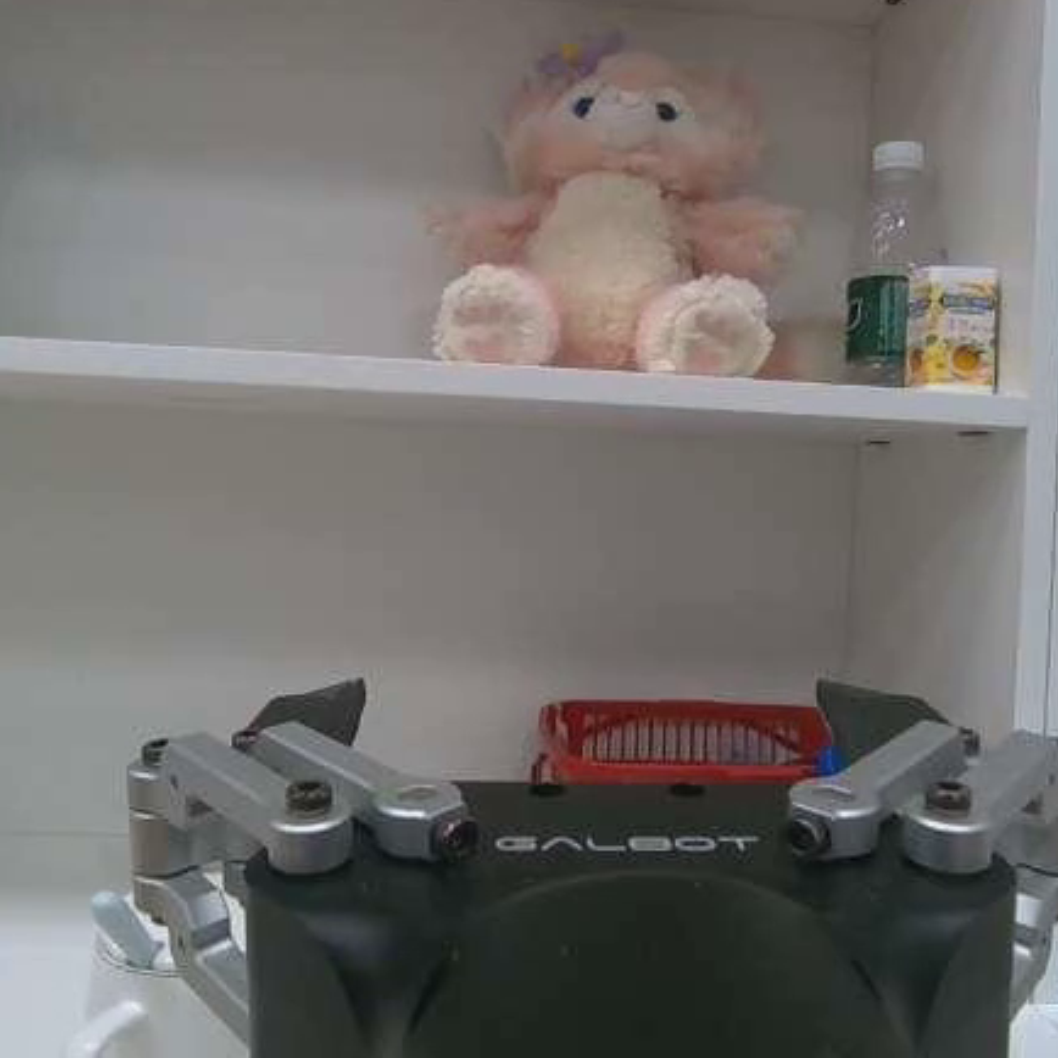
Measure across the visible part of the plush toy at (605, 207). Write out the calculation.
Physical span: about 20.5 cm
Edge pixels: (489, 201), (796, 218)
Span in the image = sqrt((796 - 489)^2 + (218 - 201)^2) = 307 px
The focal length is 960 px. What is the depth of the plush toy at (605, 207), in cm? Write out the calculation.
Depth = focal length * physical span / span in the image = 960 * 20.5 / 307 = 64.1 cm
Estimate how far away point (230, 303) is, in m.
0.725
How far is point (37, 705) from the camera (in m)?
0.711
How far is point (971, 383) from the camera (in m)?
0.563
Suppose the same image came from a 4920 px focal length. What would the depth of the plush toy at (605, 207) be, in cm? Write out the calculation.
Depth = focal length * physical span / span in the image = 4920 * 20.5 / 307 = 328.5 cm
